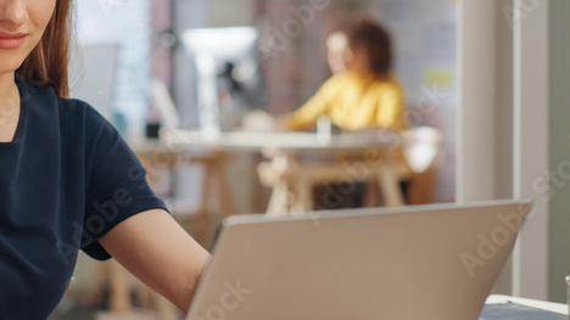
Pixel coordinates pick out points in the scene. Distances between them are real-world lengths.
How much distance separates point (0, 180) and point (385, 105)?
175 inches

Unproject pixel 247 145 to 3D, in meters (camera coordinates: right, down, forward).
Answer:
(-0.18, -0.07, 5.20)

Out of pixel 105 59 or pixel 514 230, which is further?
pixel 105 59

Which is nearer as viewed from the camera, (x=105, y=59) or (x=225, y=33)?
(x=105, y=59)

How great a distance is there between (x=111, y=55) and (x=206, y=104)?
2.21 metres

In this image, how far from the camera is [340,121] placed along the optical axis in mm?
5889

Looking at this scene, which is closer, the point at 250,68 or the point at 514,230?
the point at 514,230

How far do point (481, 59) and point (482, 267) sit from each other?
5.03 feet

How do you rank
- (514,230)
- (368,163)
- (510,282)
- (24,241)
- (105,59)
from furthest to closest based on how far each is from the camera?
(368,163), (105,59), (510,282), (24,241), (514,230)

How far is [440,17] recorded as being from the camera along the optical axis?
6381 mm

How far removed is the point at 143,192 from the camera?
1.43m

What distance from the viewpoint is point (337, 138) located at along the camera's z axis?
5253 millimetres

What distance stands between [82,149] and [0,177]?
15 centimetres

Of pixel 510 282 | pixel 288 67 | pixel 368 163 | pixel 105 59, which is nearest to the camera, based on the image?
pixel 510 282

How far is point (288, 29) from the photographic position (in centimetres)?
657

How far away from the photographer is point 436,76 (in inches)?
254

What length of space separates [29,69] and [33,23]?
0.23 meters

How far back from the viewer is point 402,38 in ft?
21.6

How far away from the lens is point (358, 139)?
17.3ft

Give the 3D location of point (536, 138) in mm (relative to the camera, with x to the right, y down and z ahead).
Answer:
(536, -47, 2357)

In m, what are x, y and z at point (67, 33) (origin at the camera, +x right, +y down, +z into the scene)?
(-0.30, -0.18, 1.51)

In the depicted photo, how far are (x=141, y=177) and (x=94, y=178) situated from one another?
65mm

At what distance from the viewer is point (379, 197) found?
5812 millimetres
